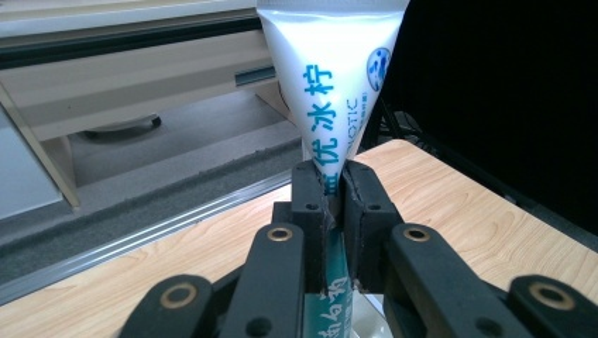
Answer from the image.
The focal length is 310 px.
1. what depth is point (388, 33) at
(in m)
roughly 0.087 m
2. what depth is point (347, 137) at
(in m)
roughly 0.094 m
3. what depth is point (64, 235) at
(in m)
roughly 1.121 m
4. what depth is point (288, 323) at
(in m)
roughly 0.049 m
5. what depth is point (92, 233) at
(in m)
roughly 1.136 m
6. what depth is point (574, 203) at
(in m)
roughly 0.776 m
